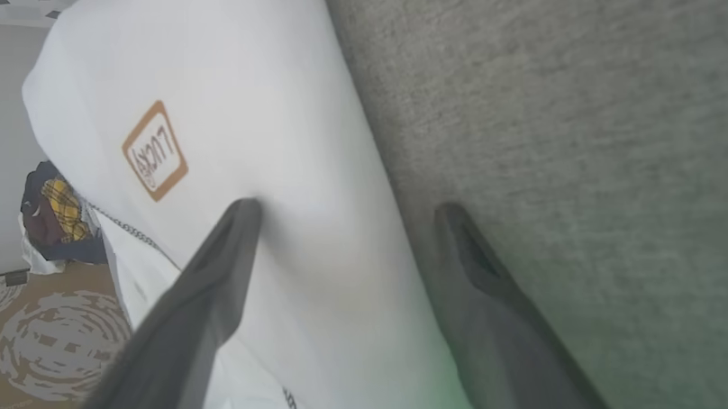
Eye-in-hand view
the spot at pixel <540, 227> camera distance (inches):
3
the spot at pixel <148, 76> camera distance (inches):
5
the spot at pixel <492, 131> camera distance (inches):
3
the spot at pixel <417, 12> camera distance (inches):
4
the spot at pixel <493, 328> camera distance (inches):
3
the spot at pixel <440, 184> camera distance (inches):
4
